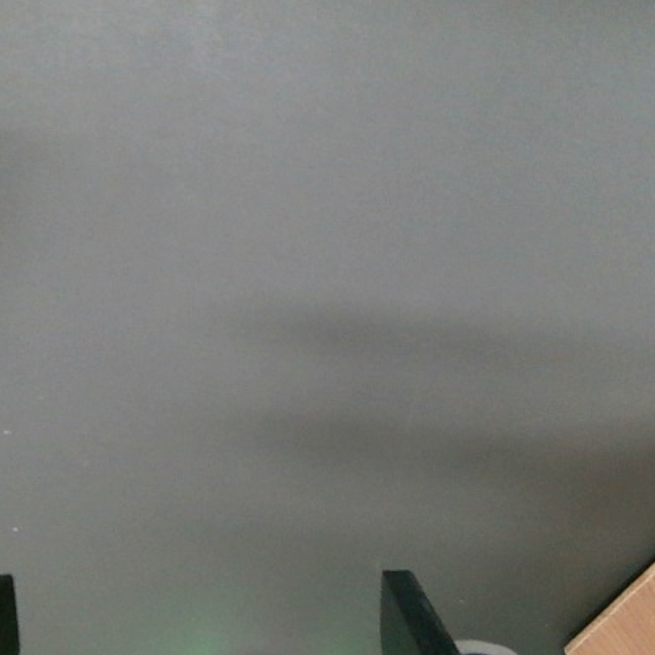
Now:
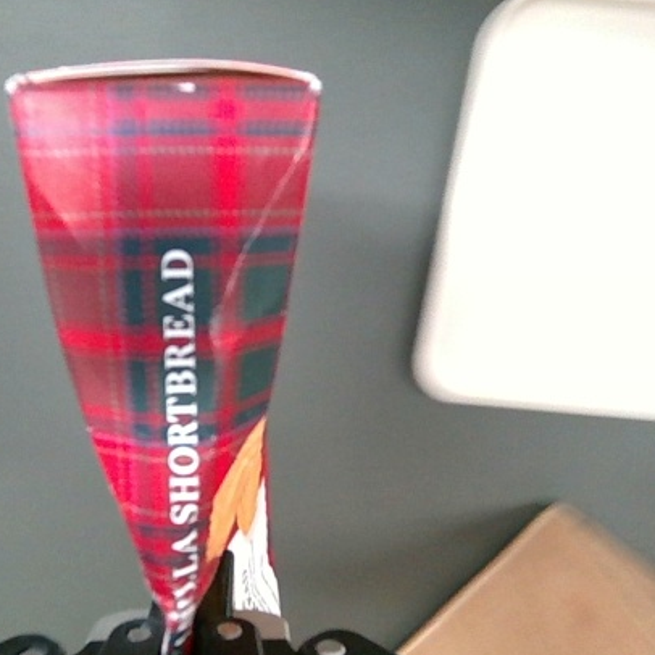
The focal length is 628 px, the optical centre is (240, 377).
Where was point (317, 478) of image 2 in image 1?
[610, 367]
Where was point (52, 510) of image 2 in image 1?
[355, 412]
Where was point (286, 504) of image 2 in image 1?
[578, 395]
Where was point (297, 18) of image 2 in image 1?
out of view
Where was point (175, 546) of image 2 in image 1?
moved
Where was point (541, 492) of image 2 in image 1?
out of view
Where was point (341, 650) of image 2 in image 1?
on the gripper
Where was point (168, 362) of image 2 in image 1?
out of view
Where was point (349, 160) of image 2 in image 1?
out of view
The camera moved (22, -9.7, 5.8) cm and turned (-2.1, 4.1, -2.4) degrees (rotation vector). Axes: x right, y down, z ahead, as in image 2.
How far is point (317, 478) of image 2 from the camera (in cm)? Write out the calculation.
Same point in image 1: (610, 367)
Lens distortion: small
Corrected for the turn = (610, 367) rotated by (2.1, -4.1, 2.4) degrees = (553, 359)
Parallax in x = 553 - 317 = 236 px
Pixels from centre = 553 - 240 = 313 px
Depth = (focal length * move right - pixels from centre * move ahead) / parallax = (628 * 22 - 313 * 5.8) / 236 = (13816 - 1815.4) / 236 = 12000.6 / 236 = 50.9 cm
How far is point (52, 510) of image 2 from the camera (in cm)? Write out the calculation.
Same point in image 1: (355, 412)
Lens distortion: small
Corrected for the turn = (355, 412) rotated by (2.1, -4.1, 2.4) degrees = (308, 392)
Parallax in x = 308 - 52 = 256 px
Pixels from centre = 308 - 240 = 68 px
Depth = (focal length * move right - pixels from centre * move ahead) / parallax = (628 * 22 - 68 * 5.8) / 256 = (13816 - 394.4) / 256 = 13421.6 / 256 = 52.4 cm
